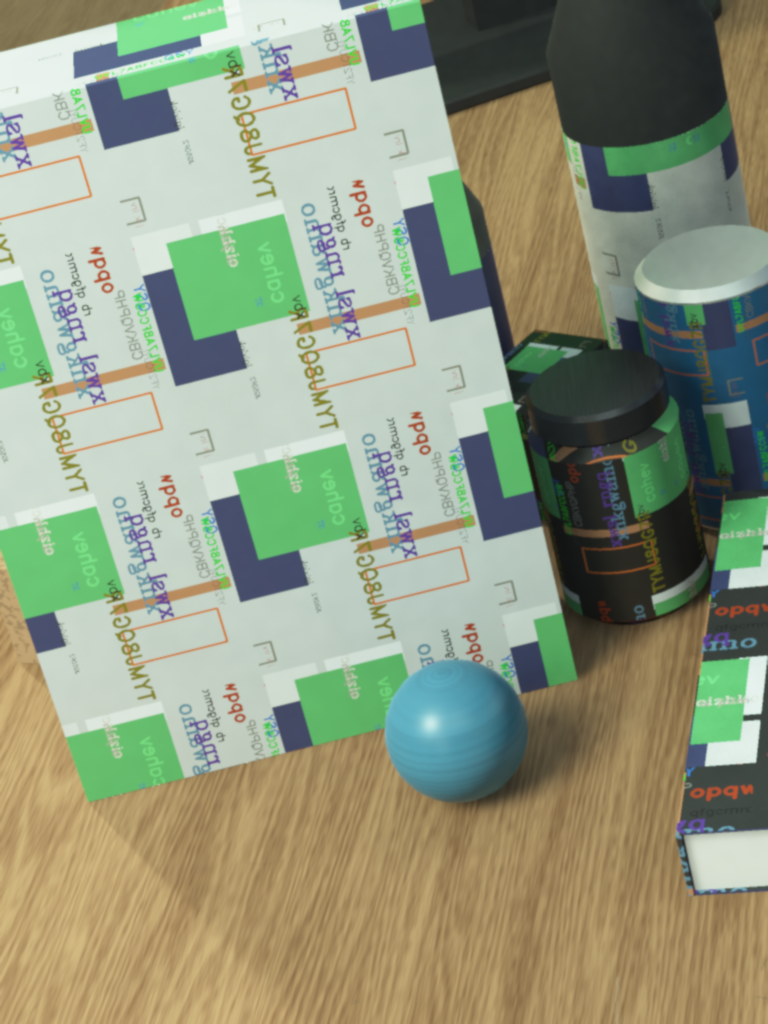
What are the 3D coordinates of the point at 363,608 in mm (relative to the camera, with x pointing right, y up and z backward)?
(-8, -39, -1152)

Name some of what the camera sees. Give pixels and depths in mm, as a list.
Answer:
- jar [616, 486]: 1164 mm

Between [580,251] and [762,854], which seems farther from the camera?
[580,251]

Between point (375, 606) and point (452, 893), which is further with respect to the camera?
point (375, 606)

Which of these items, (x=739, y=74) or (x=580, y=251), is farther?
(x=739, y=74)

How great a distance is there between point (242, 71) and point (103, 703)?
27.7 centimetres

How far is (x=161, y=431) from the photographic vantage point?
110.3cm

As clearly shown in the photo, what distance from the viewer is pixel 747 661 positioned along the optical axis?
1.113m

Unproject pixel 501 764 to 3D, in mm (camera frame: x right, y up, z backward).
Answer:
(45, -98, -1100)

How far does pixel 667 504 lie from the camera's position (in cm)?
117.7

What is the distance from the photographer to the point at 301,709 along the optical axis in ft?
3.847

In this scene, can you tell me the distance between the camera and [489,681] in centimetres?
110.5

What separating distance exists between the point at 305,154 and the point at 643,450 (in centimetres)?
20.3

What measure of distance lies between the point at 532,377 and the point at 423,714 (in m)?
0.244

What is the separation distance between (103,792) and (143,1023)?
0.491ft

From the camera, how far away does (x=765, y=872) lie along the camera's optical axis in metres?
1.036

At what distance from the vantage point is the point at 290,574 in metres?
1.141

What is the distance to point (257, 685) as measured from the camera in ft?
3.821
